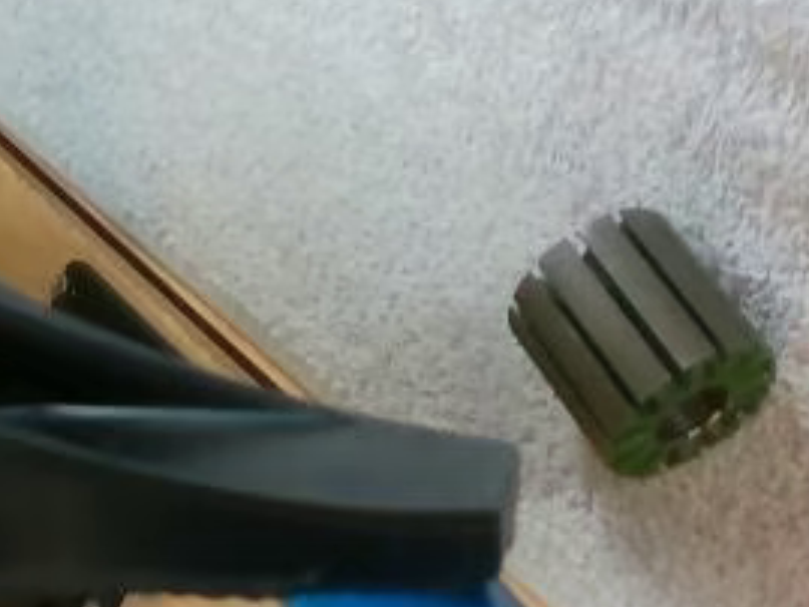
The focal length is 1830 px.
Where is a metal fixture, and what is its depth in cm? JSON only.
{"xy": [642, 344], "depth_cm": 36.3}
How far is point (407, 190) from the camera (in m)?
0.461
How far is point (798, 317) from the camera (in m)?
0.378
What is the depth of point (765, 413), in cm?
38.2
